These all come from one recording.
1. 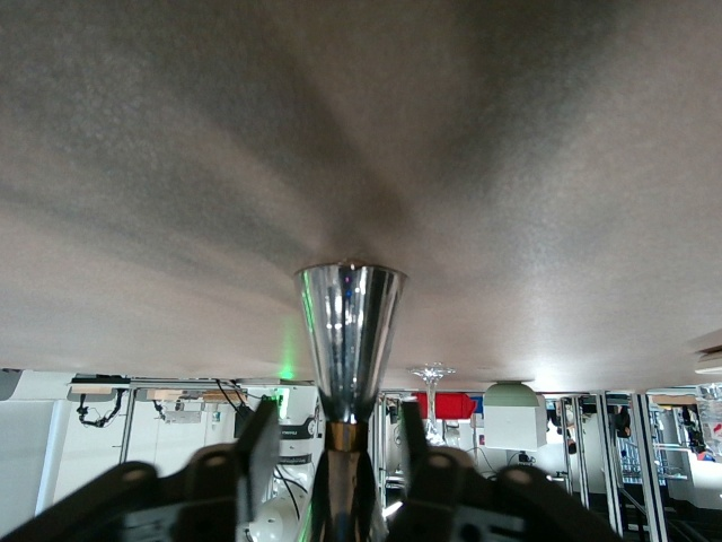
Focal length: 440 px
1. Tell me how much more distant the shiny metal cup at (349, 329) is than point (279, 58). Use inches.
3.2 in
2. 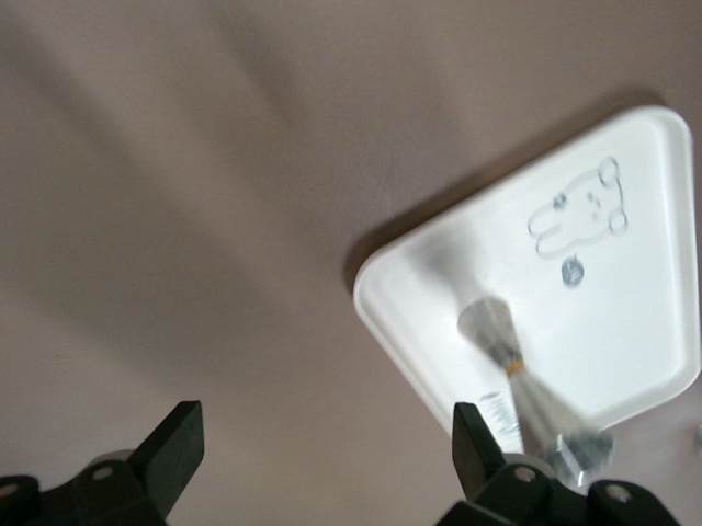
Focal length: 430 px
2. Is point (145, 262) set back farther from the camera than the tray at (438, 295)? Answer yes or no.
No
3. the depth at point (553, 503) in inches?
3.9 in
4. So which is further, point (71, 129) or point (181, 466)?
Point (71, 129)
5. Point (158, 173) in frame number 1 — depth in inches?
3.2 in
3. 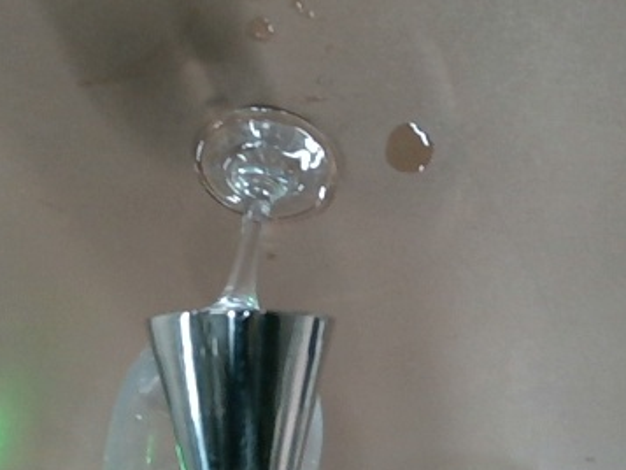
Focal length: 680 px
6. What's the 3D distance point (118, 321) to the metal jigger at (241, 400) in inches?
13.6 in
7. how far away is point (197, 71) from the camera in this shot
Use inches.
11.8 in
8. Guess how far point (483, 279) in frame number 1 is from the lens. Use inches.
5.8 in
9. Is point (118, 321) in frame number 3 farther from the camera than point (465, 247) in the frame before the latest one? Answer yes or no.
Yes
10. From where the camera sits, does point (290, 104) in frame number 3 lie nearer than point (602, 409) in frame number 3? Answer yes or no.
Yes
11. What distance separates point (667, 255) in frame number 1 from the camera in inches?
4.9 in
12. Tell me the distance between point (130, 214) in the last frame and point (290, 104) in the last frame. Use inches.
4.7 in
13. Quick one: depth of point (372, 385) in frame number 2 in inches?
13.5 in
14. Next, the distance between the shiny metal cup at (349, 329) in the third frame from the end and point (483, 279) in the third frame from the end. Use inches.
1.9 in
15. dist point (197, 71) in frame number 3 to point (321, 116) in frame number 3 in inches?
2.3 in
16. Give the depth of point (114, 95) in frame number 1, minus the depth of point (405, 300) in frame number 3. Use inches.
-13.6 in
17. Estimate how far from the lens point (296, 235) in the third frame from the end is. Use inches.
4.4 in
